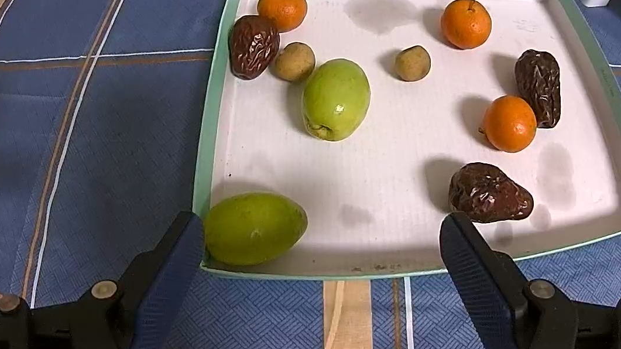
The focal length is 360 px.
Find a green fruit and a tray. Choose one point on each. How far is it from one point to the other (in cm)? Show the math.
Green fruit: pixel (256, 229), depth ≈ 16.2 cm
Tray: pixel (607, 82), depth ≈ 21.3 cm
Difference in the image plane ≈ 26.8 cm
Depth difference = 21.3 - 16.2 = 5.1 cm
Straight-line distance = √(difference in the image plane² + depth difference²) = √(26.8² + 5.1²) = 27.3 cm
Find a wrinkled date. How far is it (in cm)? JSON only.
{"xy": [489, 193], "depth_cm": 17.0}
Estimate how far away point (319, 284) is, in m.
0.178
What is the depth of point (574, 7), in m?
0.245
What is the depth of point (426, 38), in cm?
25.9
